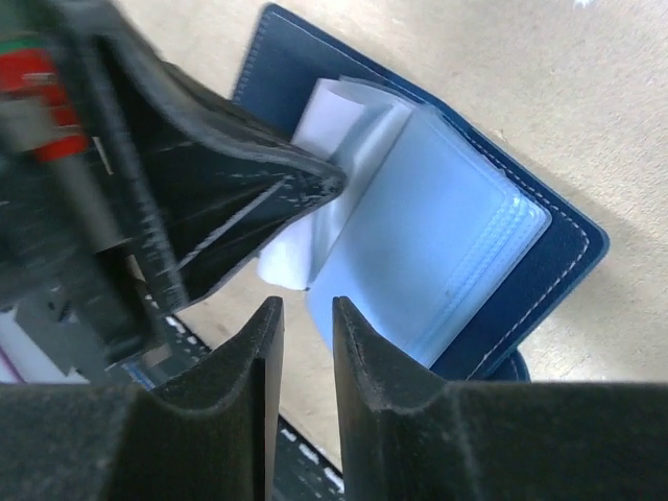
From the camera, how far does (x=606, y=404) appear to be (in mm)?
34

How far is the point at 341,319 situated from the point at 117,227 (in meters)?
0.06

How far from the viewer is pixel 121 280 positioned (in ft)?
0.38

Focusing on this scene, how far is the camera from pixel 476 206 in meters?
0.14

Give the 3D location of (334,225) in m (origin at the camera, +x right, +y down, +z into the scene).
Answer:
(0.000, -0.010, 0.184)

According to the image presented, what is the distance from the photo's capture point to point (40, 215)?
86 mm

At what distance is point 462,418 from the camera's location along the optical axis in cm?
3.4

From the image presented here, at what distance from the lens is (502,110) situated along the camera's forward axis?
0.519ft

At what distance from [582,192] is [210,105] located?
123 millimetres

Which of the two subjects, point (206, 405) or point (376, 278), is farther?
point (376, 278)

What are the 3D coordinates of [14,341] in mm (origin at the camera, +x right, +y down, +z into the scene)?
(-267, 76, 360)

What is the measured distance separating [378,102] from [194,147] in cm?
7.0

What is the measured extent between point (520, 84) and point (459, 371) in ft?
0.32

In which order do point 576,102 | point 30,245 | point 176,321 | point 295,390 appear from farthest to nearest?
point 176,321 > point 295,390 > point 576,102 > point 30,245

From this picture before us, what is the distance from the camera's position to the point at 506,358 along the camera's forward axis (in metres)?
0.14

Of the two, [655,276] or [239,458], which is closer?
[239,458]

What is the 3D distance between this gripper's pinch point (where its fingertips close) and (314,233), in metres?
0.04

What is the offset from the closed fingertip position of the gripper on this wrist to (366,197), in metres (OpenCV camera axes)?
(0.021, -0.038, 0.025)

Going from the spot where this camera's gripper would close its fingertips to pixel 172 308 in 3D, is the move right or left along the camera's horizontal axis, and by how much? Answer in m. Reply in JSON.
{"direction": "left", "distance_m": 0.042}

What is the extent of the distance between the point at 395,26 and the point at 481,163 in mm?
65

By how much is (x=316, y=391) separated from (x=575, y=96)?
0.17 metres

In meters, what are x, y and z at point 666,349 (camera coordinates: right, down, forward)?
(0.113, 0.034, 0.158)

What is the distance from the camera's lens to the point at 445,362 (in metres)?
0.15

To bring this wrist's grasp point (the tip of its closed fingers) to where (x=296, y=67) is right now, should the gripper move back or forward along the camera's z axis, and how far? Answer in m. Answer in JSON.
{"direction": "forward", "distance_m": 0.030}

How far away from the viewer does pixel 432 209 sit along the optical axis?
14.9 centimetres

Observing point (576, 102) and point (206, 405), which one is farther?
point (576, 102)

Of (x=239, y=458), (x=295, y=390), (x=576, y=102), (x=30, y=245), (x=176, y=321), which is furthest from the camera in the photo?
(x=176, y=321)
